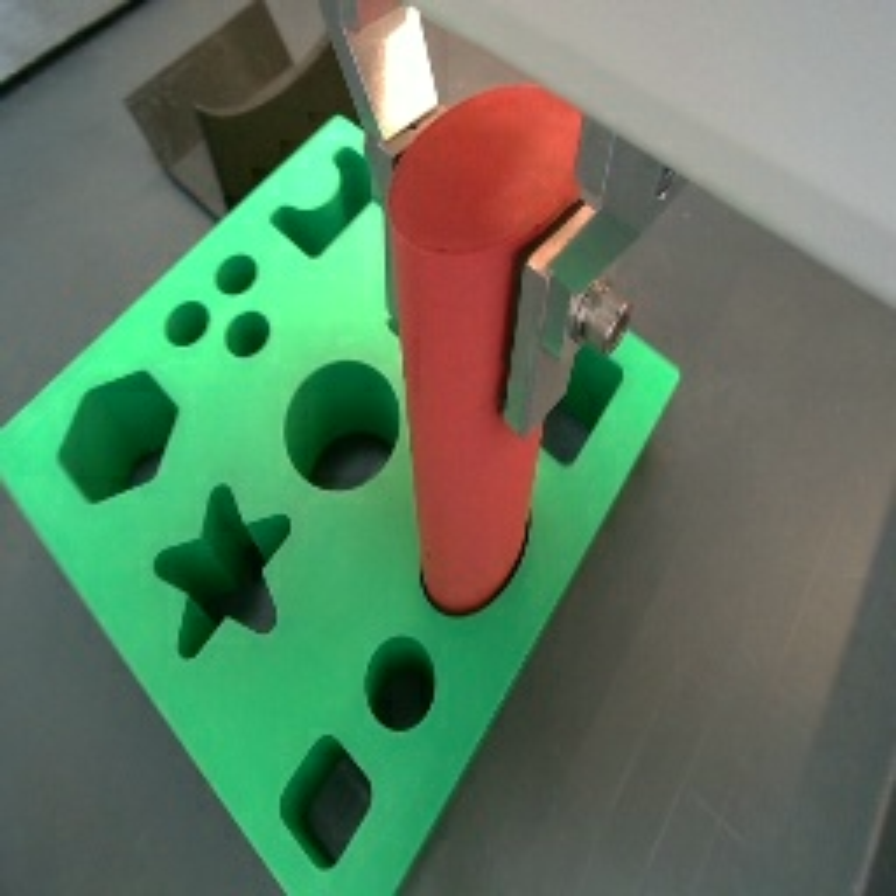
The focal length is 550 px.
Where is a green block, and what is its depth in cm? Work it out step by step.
Position in the image: (278, 617)
Opposite edges: (97, 343), (522, 658)
Size in the image = sqrt((522 - 97)**2 + (658 - 343)**2) = 529 px
Real size ~ 22.9 cm
Distance = focal length * real size / size in the image = 550 * 22.9 / 529 = 23.8 cm
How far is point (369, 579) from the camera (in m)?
0.223
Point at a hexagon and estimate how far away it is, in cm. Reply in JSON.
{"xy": [117, 439], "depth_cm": 27.8}
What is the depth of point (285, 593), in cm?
22.0
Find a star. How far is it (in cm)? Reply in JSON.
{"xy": [218, 575], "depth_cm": 25.1}
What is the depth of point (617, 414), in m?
0.252
